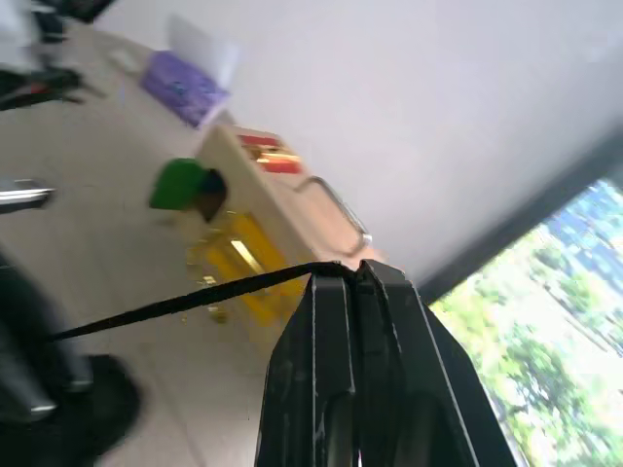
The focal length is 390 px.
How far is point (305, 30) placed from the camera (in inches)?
31.73

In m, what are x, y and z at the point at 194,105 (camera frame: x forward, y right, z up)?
(0.637, -0.192, 0.212)

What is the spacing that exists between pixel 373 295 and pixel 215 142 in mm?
362

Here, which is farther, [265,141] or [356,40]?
[356,40]

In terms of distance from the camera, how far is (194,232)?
0.42m

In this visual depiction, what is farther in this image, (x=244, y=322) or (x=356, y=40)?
(x=356, y=40)

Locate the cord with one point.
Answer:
(196, 297)

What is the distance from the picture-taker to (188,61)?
614mm

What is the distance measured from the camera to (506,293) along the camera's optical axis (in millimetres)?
1093

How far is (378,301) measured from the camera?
75 millimetres

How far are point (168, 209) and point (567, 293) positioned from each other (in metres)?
1.06

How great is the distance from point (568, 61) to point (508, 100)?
14.3cm

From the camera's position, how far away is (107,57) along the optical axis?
629mm

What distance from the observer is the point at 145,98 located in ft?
2.05

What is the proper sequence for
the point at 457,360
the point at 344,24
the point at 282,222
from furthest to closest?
the point at 344,24, the point at 282,222, the point at 457,360

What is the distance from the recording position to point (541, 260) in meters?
1.05

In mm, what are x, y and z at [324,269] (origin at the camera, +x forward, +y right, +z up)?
(90, 4, -9)

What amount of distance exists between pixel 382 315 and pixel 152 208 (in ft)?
1.31
